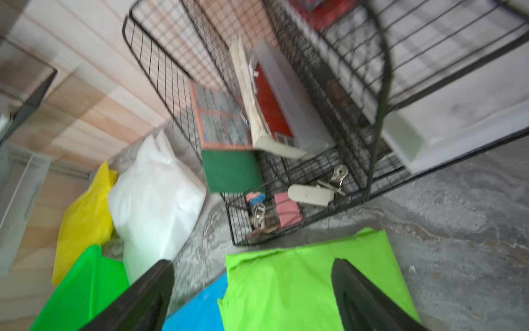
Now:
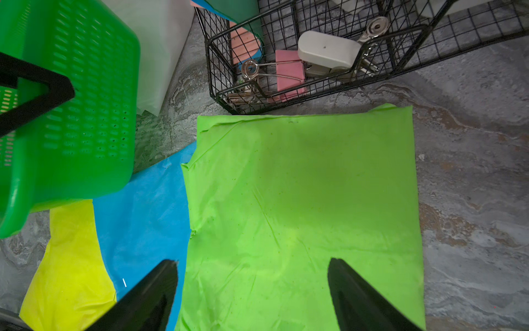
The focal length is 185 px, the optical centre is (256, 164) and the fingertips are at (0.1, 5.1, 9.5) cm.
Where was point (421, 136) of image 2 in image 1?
[405, 249]
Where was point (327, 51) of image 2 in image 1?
[308, 197]
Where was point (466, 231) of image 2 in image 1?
out of view
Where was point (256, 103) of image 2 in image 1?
[268, 234]
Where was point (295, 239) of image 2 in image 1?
out of view
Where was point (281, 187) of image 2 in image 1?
[300, 319]
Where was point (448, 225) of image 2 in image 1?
out of view
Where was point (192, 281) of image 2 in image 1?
out of view
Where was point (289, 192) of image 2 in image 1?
[307, 323]
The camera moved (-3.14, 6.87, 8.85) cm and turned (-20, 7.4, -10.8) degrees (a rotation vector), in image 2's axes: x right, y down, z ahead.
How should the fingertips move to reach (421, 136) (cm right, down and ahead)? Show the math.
Same point in image 1: (405, 249)
Lens distortion: small
With the camera's turn undone = (405, 249) rotated by (20, -7.4, 10.8) degrees = (347, 195)
Shift in x = 347 − 421 = -74 px
Pixels from centre = 347 − 256 = 91 px
Depth = (focal length × move right − pixels from centre × move ahead) / shift = (185 × (-3.14) − 91 × 8.85) / (-74) = (-580.9 − 805.35) / (-74) = -1386.25 / (-74) = 18.7 cm
Right of the camera ≈ 16.7 cm
Down from the camera ≈ -2.6 cm
From the fingertips = (right, down, depth) − fingertips = (16.7, -2.6, 18.7) − (0.1, 5.1, 9.5) = (16.6, -7.7, 9.2) cm
Between the fingers? no
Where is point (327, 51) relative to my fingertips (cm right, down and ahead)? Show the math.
Same point in image 1: (308, 197)
Lens distortion: small, but non-square pixels can throw off triangulation
Estimated depth ≈ 18.8 cm
Right of the camera ≈ 7.2 cm
Down from the camera ≈ -10.7 cm
From the fingertips = (right, down, depth) − fingertips = (7.2, -10.7, 18.8) − (0.1, 5.1, 9.5) = (7.1, -15.8, 9.3) cm
Between the fingers? no
